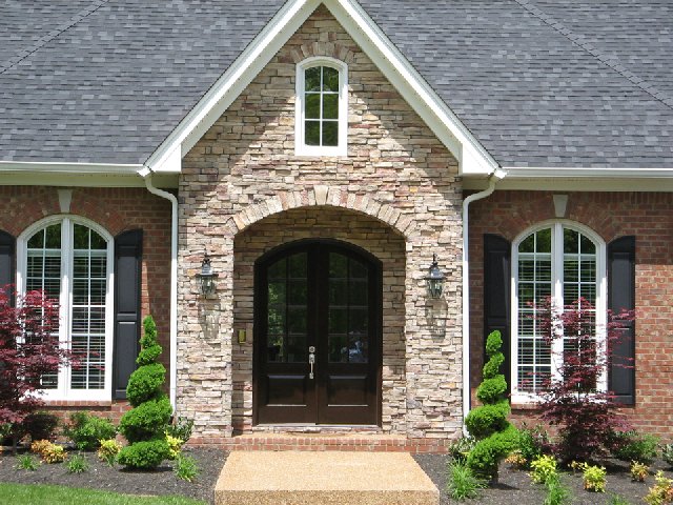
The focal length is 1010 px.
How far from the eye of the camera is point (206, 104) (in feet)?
42.8

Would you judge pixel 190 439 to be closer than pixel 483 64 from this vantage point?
Yes

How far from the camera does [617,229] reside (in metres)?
14.4

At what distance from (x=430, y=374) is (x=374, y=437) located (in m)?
1.23

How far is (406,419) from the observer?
44.8ft

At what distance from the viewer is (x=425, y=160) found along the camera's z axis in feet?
44.8

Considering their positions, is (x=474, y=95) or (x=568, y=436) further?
(x=474, y=95)

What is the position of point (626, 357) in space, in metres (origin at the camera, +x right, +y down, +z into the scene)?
(4.06, 1.47, 14.11)

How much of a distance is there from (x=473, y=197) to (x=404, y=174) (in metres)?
1.04

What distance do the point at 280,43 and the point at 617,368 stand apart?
654 cm

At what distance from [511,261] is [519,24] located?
4.80m

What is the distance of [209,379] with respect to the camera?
13.4 meters

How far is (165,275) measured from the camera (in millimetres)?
14195

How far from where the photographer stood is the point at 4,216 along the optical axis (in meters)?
14.1

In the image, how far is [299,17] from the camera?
13.4 m

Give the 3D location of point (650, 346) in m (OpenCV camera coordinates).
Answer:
(4.48, 1.34, 14.36)

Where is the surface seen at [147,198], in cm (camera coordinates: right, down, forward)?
(-266, -76, 1420)

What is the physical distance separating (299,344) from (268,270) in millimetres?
1152

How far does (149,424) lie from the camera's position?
1162 cm

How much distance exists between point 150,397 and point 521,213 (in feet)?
19.3
